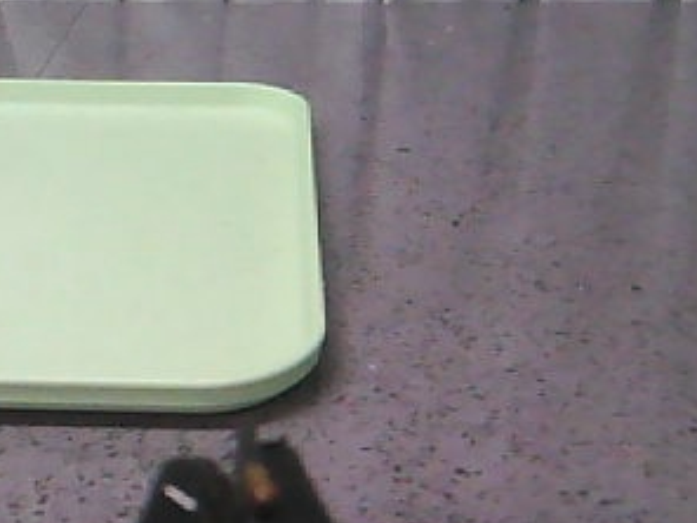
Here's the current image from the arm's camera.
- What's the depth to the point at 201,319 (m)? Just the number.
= 0.343
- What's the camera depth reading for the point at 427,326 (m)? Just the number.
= 0.352
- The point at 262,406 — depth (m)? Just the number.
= 0.307
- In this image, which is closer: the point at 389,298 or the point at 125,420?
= point at 125,420
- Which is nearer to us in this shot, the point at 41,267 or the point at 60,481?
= point at 60,481
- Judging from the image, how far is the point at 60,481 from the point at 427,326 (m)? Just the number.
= 0.126
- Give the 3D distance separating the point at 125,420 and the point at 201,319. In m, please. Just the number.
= 0.053
